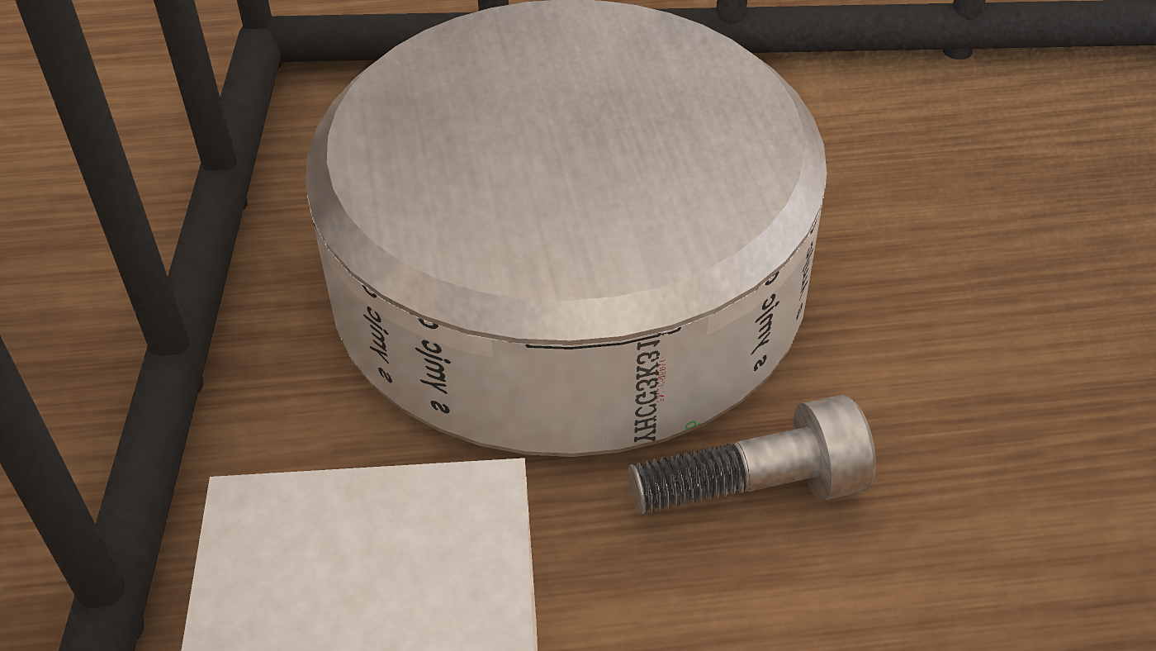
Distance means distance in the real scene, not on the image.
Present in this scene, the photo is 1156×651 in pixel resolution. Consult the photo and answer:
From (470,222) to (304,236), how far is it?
6.1 cm

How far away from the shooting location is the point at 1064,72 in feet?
0.901

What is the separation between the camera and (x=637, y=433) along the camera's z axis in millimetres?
198

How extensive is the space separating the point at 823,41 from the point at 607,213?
0.337 feet

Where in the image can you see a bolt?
(798, 454)

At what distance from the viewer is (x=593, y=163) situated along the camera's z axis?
0.659 ft

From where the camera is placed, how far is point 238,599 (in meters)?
0.144

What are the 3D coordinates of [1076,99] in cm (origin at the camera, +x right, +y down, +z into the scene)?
(10.5, -4.7, 26.8)

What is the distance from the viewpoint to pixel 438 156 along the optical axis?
20.3 cm

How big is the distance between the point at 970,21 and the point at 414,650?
0.194m

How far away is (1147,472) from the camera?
20.2cm

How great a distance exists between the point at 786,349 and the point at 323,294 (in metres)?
0.084

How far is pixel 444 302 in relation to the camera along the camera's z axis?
0.601 ft

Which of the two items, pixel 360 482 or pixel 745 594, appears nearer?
pixel 360 482

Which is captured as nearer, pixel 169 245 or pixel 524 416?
pixel 524 416

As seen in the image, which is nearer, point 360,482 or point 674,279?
point 360,482

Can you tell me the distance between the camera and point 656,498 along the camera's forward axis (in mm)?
190

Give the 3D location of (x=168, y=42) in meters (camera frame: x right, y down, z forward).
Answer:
(-0.070, -0.048, 0.218)
